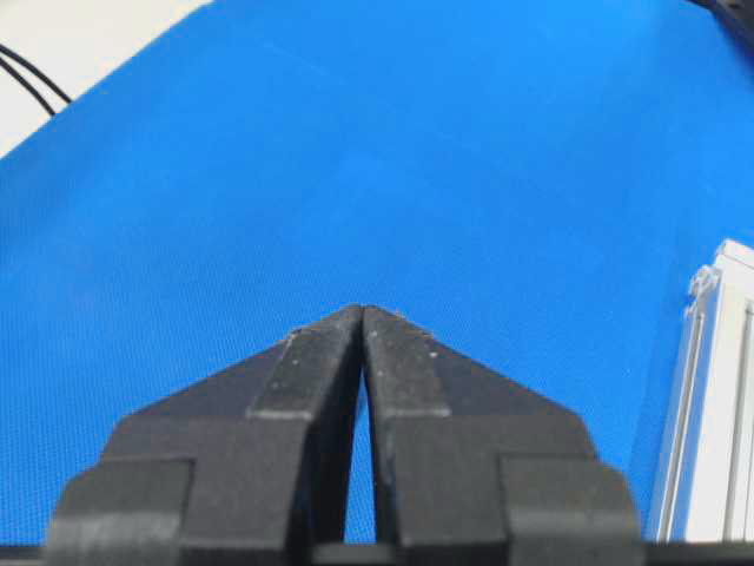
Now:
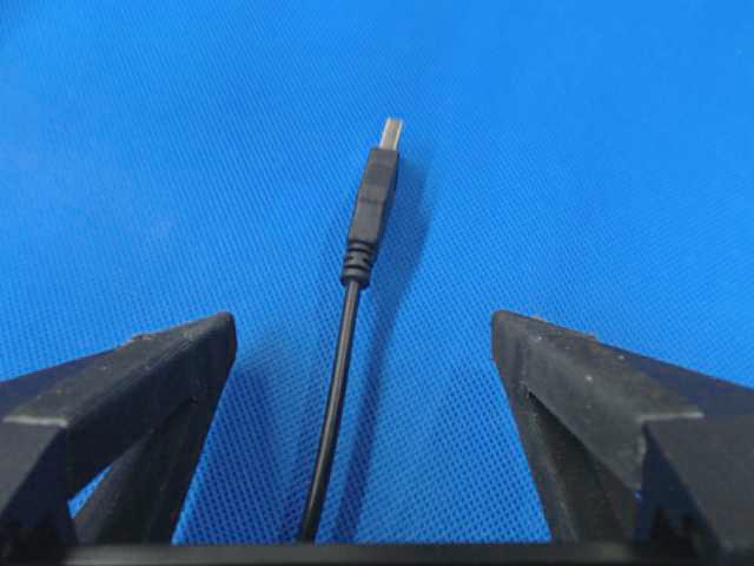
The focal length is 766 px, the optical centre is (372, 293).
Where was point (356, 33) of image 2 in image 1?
[338, 258]
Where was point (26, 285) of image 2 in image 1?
[62, 404]
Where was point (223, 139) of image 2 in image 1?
[226, 320]
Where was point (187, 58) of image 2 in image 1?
[211, 252]
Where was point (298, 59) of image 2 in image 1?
[292, 269]
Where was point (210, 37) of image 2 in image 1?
[231, 239]
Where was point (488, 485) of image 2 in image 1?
out of view
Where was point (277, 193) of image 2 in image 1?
hidden
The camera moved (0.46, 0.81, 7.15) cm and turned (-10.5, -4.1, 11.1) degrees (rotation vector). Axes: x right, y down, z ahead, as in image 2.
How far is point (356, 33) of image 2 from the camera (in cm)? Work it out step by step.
In image 1: (338, 258)
Lens distortion: small
Without the rotation = (338, 258) rotated by (10.5, 4.1, -11.1) degrees = (372, 118)
Shift in y = 118 - 33 = 85 px
Pixels from centre = 118 - 293 = -175 px
Depth = (focal length * move down - pixels from centre * move ahead) / shift = (766 * 0.81 - (-175) * 7.15) / 85 = (620.46 - (-1251.25)) / 85 = 1871.71 / 85 = 22.0 cm
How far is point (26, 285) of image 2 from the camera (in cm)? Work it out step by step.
In image 1: (62, 404)
Lens distortion: small
Without the rotation = (62, 404) rotated by (10.5, 4.1, -11.1) degrees = (141, 313)
Shift in x = 141 - 26 = 115 px
Pixels from centre = 141 - 372 = -231 px
Depth = (focal length * move right - pixels from centre * move ahead) / shift = (766 * 0.46 - (-231) * 7.15) / 115 = (352.36 - (-1651.65)) / 115 = 2004.01 / 115 = 17.4 cm
